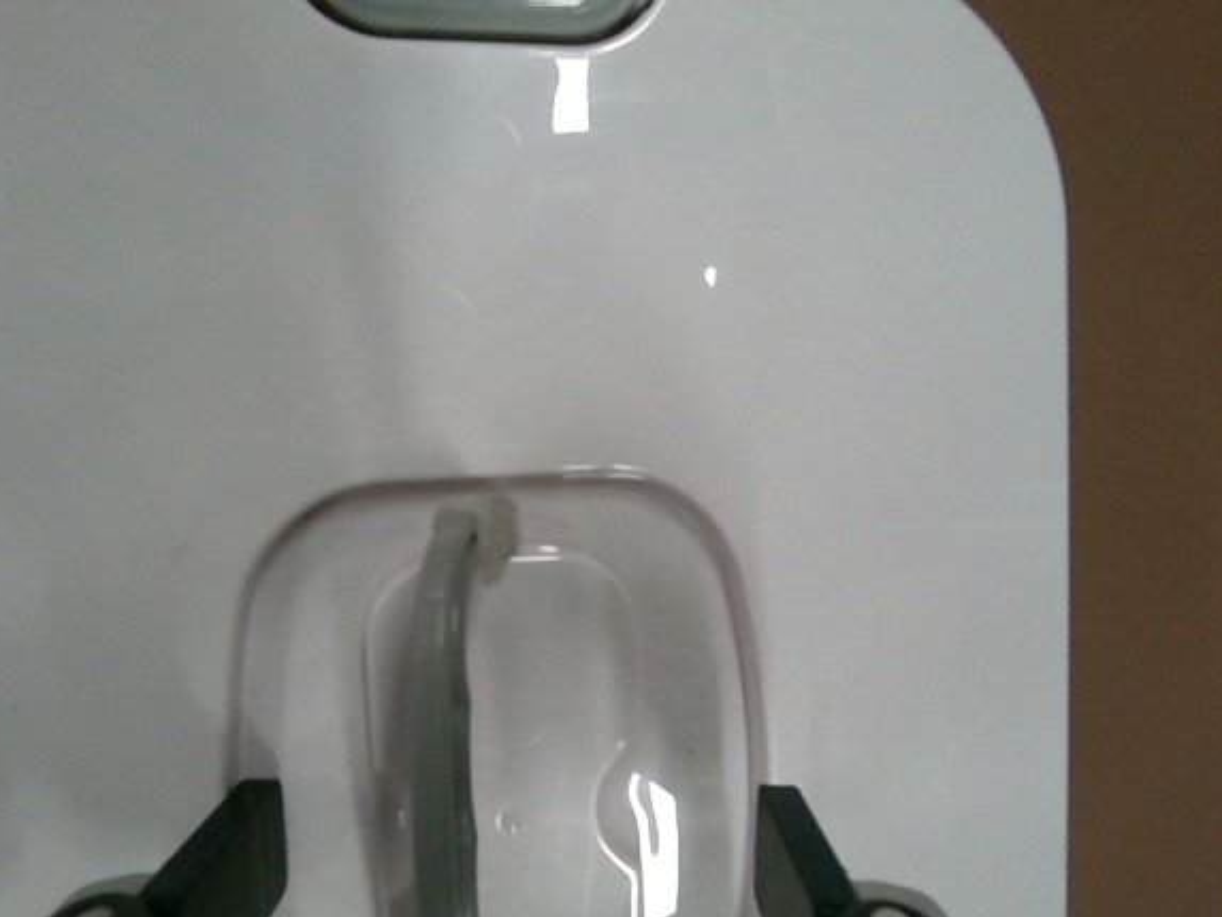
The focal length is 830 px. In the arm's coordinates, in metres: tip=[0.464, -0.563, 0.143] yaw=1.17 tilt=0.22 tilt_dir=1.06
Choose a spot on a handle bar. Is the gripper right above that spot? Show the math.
Handle bar: pixel (442, 728)
Spot straight below the gripper: (517, 833)
Error right in the picture: about -0.014 m
Error up in the picture: about 0.026 m
Picture right, in the arm's axes = (cos(yaw), sin(yaw)) = (cos(1.17), sin(1.17)) = (0.390, 0.921)
Picture up, in the arm's axes = (-sin(yaw), cos(yaw)) = (-0.921, 0.390)
Move = error right * picture right + error up * picture up = -0.014 * (0.390, 0.921) + 0.026 * (-0.921, 0.390) = (-0.029, -0.003) m
New position = tip + move = (0.464, -0.563) + (-0.029, -0.003) = (0.435, -0.566) m
Distance to move = sqrt((-0.029)^2 + (-0.003)^2) = 0.029 m
Lined up (within 0.02 m)? 0.029 >= 0.02, so no
